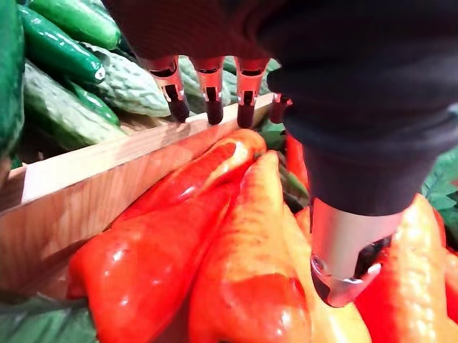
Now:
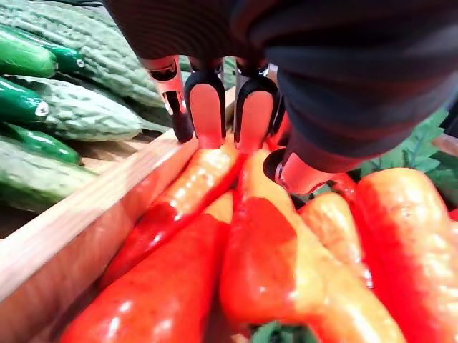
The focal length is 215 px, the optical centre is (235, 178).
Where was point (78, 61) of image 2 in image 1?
hidden
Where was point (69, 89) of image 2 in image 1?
[124, 63]
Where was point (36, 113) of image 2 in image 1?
[95, 75]
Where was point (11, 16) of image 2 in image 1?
out of view
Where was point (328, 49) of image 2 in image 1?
on the gripper
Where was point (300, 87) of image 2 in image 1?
on the gripper
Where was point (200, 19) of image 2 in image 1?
on the gripper
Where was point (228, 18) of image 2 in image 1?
on the gripper
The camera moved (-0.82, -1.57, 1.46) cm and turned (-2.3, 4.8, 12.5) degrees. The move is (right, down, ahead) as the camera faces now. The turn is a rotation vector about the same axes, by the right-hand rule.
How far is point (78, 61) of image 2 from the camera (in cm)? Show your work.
Match in image 1: hidden, so can't triangulate
Depth by eye ≈ 16.9 cm
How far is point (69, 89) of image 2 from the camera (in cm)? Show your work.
Match in image 1: (124, 63)
Lens distortion: small
Without the rotation = (124, 63) rotated by (2.3, -4.8, -12.5) degrees = (72, 76)
Shift in y = 76 − 89 = -13 px
Pixels from centre = 76 − 178 = -102 px
Depth = (focal length × move down − pixels from centre × move ahead) ÷ shift = (215 × (-1.57) − (-102) × 1.46) ÷ (-13) = (-337.55 − (-148.92)) ÷ (-13) = -188.63 ÷ (-13) = 14.5 cm
